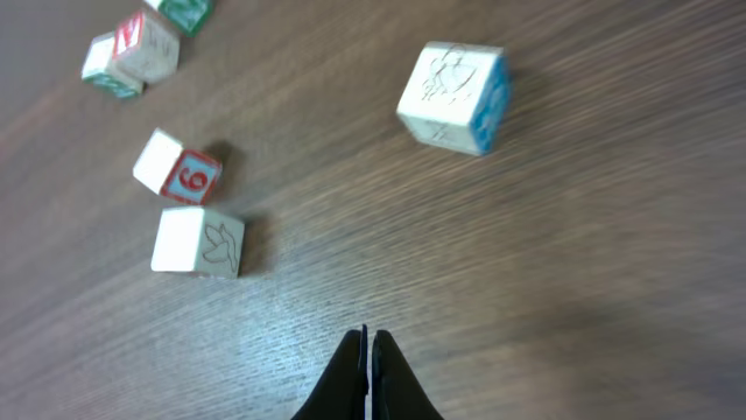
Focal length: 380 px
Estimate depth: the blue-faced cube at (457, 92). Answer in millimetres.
137 millimeters.
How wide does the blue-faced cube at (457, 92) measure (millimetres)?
42 millimeters.
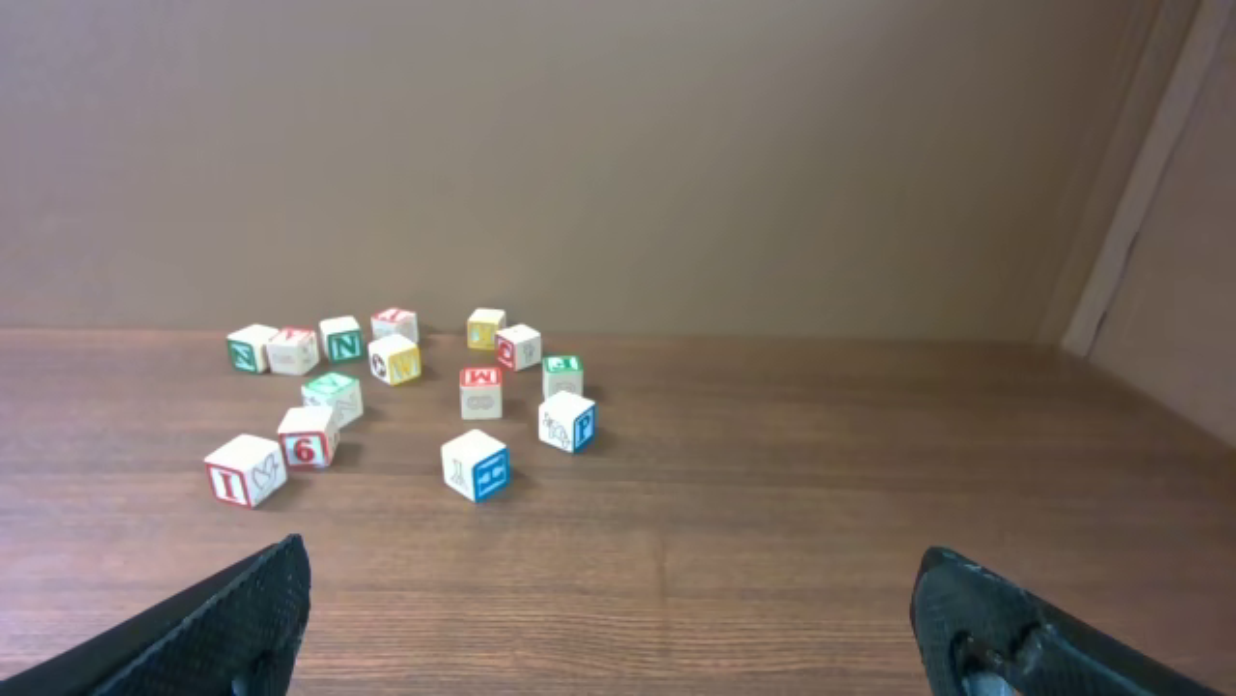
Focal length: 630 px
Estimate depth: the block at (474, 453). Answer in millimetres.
394 millimeters.
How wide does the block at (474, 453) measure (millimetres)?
44 millimeters.
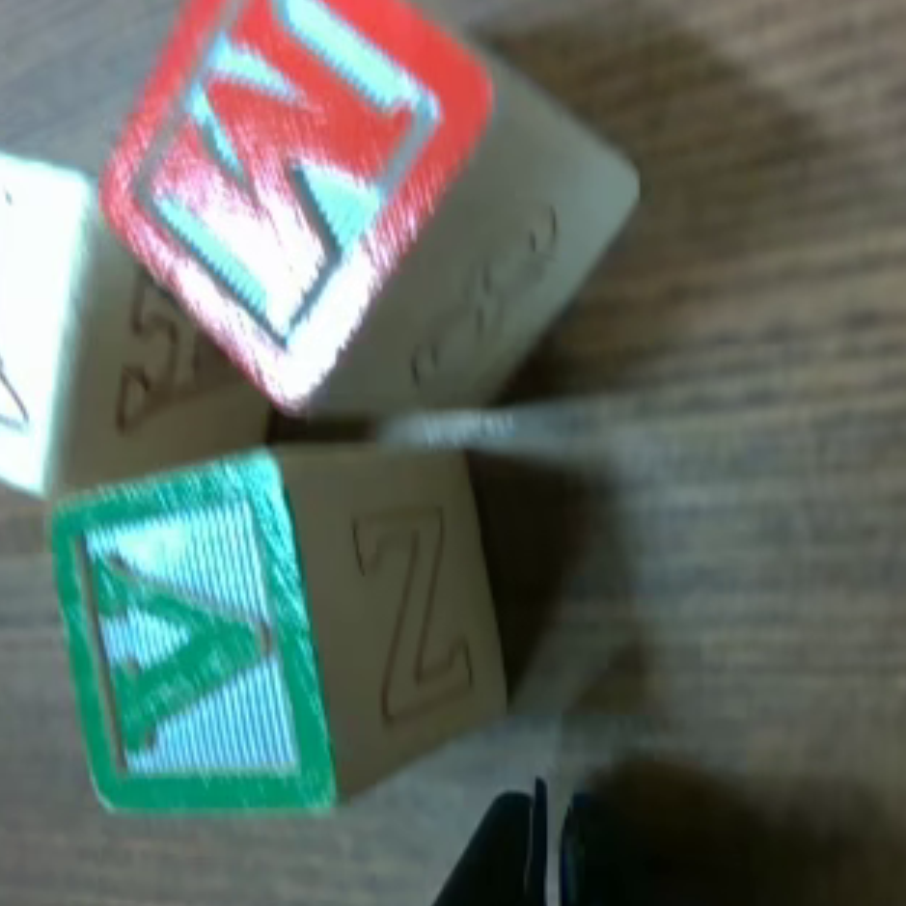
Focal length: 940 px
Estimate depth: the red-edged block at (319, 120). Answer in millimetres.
70 millimeters.
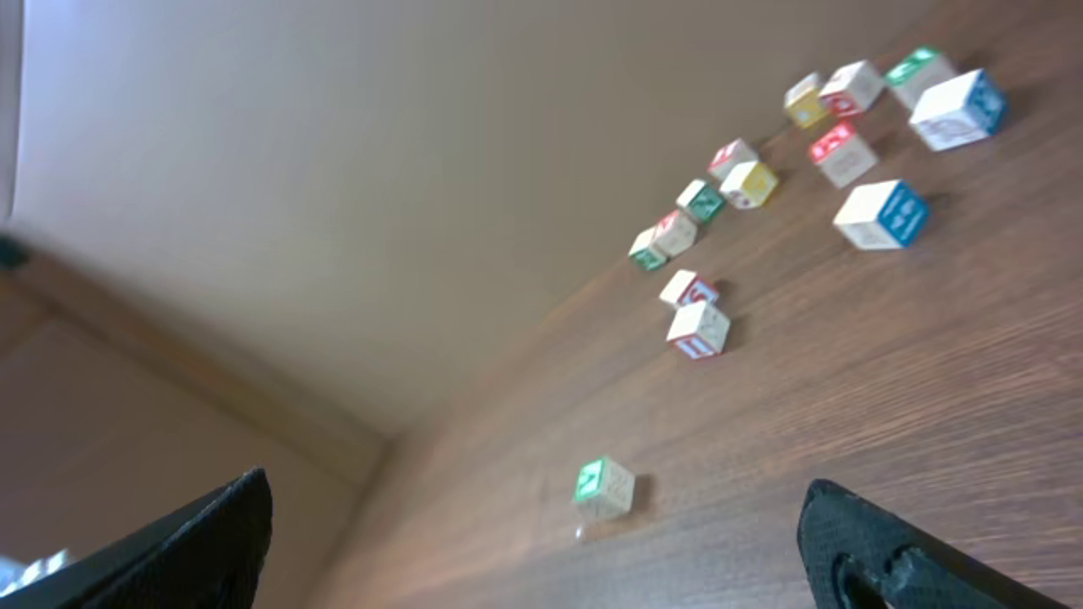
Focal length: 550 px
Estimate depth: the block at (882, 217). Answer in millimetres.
316 millimeters.
